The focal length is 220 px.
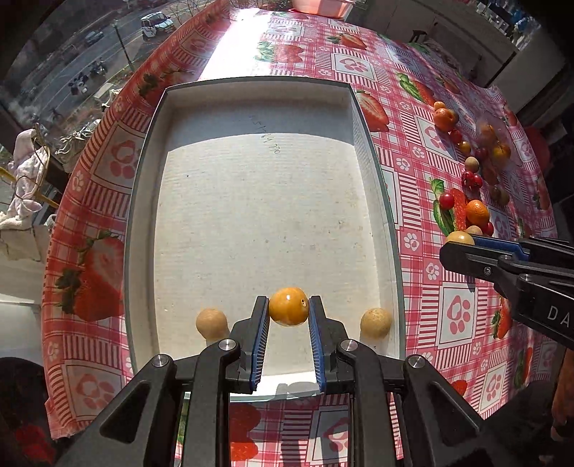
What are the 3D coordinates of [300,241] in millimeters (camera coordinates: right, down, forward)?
(11, 7, 183)

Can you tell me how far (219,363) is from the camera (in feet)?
0.21

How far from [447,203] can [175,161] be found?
294mm

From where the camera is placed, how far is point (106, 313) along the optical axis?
0.15m

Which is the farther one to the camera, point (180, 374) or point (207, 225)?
point (207, 225)

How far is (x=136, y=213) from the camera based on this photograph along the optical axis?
0.15m

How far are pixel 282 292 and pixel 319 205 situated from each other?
10.2cm

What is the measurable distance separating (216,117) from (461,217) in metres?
0.31

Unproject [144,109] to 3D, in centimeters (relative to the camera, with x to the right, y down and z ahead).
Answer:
(-16.6, -14.8, 19.2)

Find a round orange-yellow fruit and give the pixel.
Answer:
[288,306]

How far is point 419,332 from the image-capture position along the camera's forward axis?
0.17 meters

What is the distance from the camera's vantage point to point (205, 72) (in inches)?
9.50

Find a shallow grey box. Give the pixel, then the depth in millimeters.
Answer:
(258,79), 197 millimeters

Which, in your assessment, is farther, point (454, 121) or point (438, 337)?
point (454, 121)

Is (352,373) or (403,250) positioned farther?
(403,250)

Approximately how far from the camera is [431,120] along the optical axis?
26.3 centimetres

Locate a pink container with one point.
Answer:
(319,6)

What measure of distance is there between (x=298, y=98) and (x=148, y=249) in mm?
221

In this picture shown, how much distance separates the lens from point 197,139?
0.20 meters

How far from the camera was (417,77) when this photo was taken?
0.30 m
